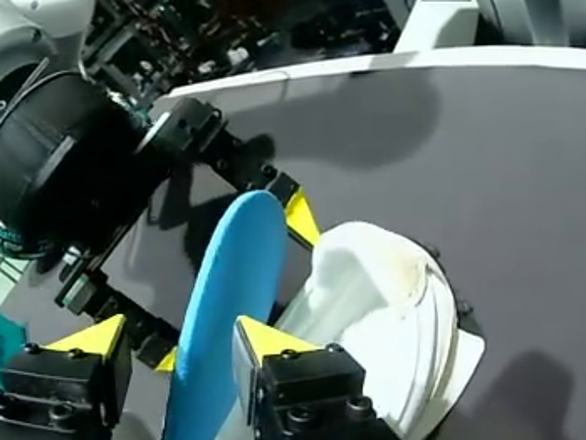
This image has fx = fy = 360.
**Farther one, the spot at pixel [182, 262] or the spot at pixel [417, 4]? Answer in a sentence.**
Of the pair the spot at pixel [182, 262] and the spot at pixel [417, 4], the one farther out is the spot at pixel [417, 4].

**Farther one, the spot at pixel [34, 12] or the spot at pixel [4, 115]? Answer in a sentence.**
Of the pair the spot at pixel [34, 12] and the spot at pixel [4, 115], the one farther out is the spot at pixel [34, 12].

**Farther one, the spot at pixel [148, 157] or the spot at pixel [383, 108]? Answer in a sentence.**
Of the pair the spot at pixel [148, 157] and the spot at pixel [383, 108], the one farther out is the spot at pixel [383, 108].

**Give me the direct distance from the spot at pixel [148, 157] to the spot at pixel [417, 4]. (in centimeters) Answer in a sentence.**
Going straight from the spot at pixel [148, 157] to the spot at pixel [417, 4] covers 99.4 cm.

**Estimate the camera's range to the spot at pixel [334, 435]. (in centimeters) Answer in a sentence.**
The spot at pixel [334, 435] appears at a camera distance of 6.6 cm.

